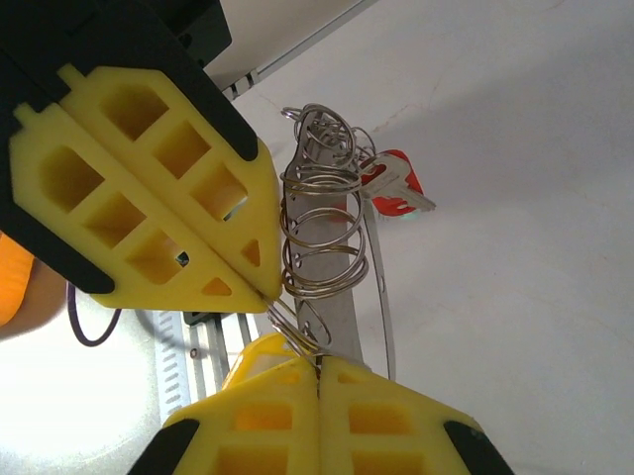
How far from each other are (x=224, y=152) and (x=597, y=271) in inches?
11.49

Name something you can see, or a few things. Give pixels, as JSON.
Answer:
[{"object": "keyring", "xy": [361, 265]}, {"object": "red-tagged key", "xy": [391, 183]}]

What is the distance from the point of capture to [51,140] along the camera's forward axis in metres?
0.074

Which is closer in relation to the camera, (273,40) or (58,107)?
(58,107)

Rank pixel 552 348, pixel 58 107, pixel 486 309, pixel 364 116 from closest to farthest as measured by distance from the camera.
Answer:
pixel 58 107, pixel 552 348, pixel 486 309, pixel 364 116

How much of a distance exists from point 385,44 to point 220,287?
0.463 metres

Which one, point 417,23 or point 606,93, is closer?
point 606,93

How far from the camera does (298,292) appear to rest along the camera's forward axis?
3.89 inches

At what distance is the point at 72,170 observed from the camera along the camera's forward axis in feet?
0.262

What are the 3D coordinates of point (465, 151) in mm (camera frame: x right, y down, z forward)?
(139, -79, 358)

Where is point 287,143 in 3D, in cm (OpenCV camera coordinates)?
(-3.3, -11.3, 47.1)

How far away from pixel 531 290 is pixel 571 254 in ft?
0.128

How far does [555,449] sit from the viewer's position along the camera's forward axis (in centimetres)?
24.2

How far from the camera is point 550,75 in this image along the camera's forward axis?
13.89 inches

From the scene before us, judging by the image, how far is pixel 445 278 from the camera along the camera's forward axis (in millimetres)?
318

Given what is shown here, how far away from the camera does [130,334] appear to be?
0.452 meters

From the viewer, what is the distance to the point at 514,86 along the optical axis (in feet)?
1.195

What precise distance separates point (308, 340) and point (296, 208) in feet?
0.113
